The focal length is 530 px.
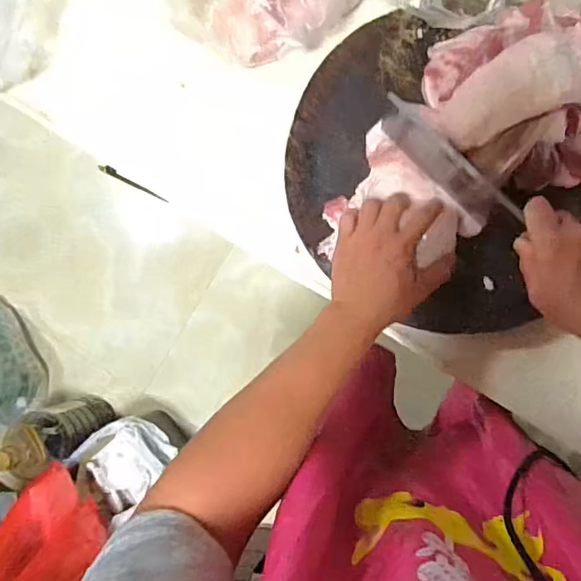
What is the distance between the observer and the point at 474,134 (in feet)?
1.543

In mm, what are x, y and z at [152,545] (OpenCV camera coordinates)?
(-83, 155, 336)

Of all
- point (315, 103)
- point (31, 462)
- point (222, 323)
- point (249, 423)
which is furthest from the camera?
point (222, 323)

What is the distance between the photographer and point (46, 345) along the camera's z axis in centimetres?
158.9

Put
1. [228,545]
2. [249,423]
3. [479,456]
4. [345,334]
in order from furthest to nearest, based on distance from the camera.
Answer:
[479,456] → [345,334] → [249,423] → [228,545]

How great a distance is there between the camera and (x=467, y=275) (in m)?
0.560

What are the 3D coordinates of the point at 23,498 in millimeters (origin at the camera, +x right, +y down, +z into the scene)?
(-538, 422, 1144)

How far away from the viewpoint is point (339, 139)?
578 mm

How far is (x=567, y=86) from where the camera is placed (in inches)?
17.43

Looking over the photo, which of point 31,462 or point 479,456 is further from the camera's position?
point 31,462

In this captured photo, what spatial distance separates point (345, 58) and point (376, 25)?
48 mm

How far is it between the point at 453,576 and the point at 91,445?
3.975 feet

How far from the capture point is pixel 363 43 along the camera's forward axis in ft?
1.866

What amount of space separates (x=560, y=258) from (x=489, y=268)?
0.160 metres

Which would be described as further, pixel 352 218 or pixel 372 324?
pixel 352 218

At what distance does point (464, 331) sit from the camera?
577 mm

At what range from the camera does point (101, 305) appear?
160.3 centimetres

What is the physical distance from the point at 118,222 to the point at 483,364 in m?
1.246

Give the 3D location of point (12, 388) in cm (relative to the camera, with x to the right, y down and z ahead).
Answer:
(-72.4, 25.7, 147.6)

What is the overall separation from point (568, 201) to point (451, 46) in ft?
0.666

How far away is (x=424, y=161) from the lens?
20.64 inches

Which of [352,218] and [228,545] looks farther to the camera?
[352,218]

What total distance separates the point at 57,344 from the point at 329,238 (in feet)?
4.219
